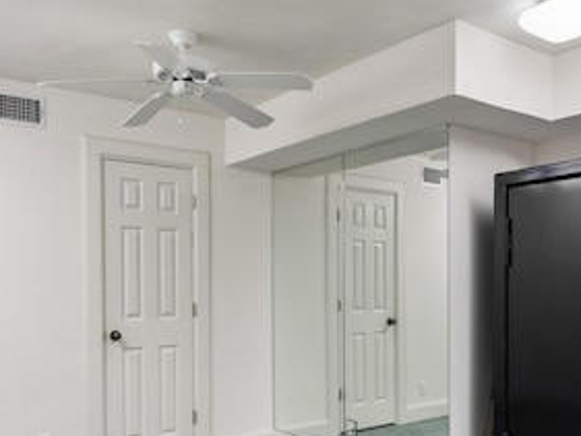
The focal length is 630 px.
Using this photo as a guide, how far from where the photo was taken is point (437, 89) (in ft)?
10.1

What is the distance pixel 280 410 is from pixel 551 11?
322cm

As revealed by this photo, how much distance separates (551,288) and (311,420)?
206 cm

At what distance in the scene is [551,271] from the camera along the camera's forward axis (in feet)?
10.1

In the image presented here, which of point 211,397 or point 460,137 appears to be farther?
point 211,397

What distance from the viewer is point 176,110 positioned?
14.4 feet

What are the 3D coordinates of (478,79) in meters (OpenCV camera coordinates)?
(0.89, -0.64, 3.10)

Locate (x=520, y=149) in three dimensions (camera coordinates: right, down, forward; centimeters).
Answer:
(141, -40, 398)

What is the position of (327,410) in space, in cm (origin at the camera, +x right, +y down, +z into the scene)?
(26, 134, 426)

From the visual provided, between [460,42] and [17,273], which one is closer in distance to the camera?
[460,42]

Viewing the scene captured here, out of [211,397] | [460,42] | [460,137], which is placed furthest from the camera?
[211,397]

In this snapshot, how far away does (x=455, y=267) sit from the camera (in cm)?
352

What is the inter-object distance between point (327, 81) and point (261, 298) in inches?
69.3

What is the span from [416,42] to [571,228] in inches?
46.0

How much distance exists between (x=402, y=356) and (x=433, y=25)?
1.89 m

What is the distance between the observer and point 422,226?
3.71 metres

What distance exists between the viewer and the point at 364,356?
13.3 feet

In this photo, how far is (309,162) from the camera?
4.56m

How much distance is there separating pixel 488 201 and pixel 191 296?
208cm

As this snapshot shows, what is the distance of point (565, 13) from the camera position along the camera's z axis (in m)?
2.80

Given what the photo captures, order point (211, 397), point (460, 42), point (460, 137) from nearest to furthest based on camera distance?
point (460, 42) < point (460, 137) < point (211, 397)

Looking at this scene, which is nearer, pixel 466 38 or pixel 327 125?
pixel 466 38

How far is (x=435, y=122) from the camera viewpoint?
11.7ft
